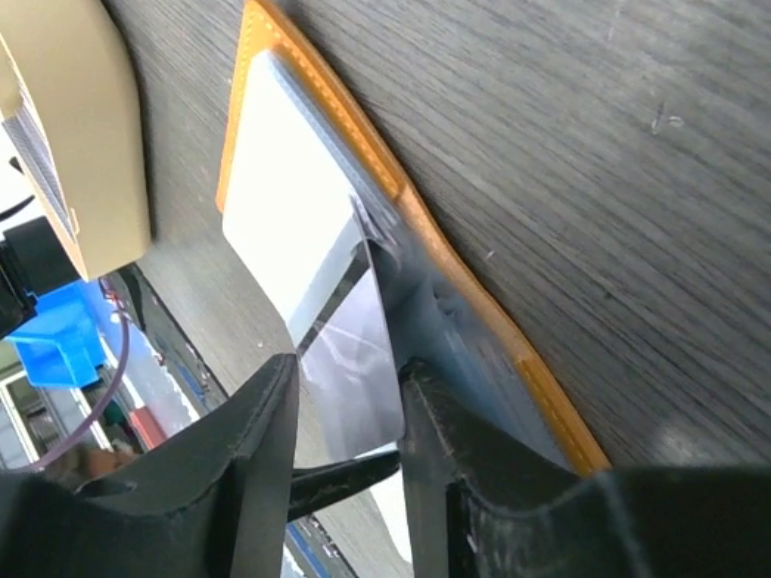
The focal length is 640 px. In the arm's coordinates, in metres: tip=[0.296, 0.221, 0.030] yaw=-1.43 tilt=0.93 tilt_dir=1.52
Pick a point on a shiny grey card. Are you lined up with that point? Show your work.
Shiny grey card: pixel (353, 357)
Going straight down, the gripper lands at: (369, 354)
Gap right in the picture ≈ -0.007 m
Gap up in the picture ≈ -0.008 m
Picture right, in the arm's axes = (cos(yaw), sin(yaw)) = (cos(-1.43), sin(-1.43)) = (0.140, -0.990)
Picture up, in the arm's axes = (-sin(yaw), cos(yaw)) = (0.990, 0.140)
Move = gap right × picture right + gap up × picture up = -0.007 × (0.140, -0.990) + (-0.008) × (0.990, 0.140) = (-0.009, 0.006) m
New position = tip + move = (0.296, 0.221) + (-0.009, 0.006) = (0.287, 0.227) m
Distance to move = √((-0.009)² + 0.006²) = 0.011 m
Lined up (within 0.02 m)? 0.011 < 0.02, so yes
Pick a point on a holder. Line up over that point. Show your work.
Holder: pixel (441, 267)
Going straight down, the gripper lands at: (369, 354)
Gap right in the picture ≈ 0.009 m
Gap up in the picture ≈ 0.026 m
Picture right, in the arm's axes = (cos(yaw), sin(yaw)) = (cos(-1.43), sin(-1.43)) = (0.140, -0.990)
Picture up, in the arm's axes = (-sin(yaw), cos(yaw)) = (0.990, 0.140)
Move = gap right × picture right + gap up × picture up = 0.009 × (0.140, -0.990) + 0.026 × (0.990, 0.140) = (0.027, -0.005) m
New position = tip + move = (0.296, 0.221) + (0.027, -0.005) = (0.323, 0.216) m
Distance to move = √(0.027² + (-0.005)²) = 0.027 m
Lined up already (within 0.02 m)? 0.027 ≥ 0.02, so no
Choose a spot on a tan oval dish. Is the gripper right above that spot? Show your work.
Tan oval dish: pixel (80, 121)
Going straight down, the gripper lands at: (369, 354)
Gap right in the picture ≈ -0.168 m
Gap up in the picture ≈ -0.003 m
Picture right, in the arm's axes = (cos(yaw), sin(yaw)) = (cos(-1.43), sin(-1.43)) = (0.140, -0.990)
Picture up, in the arm's axes = (-sin(yaw), cos(yaw)) = (0.990, 0.140)
Move = gap right × picture right + gap up × picture up = -0.168 × (0.140, -0.990) + (-0.003) × (0.990, 0.140) = (-0.026, 0.166) m
New position = tip + move = (0.296, 0.221) + (-0.026, 0.166) = (0.270, 0.387) m
Distance to move = √((-0.026)² + 0.166²) = 0.168 m
Lined up (within 0.02 m)? 0.168 ≥ 0.02, so no
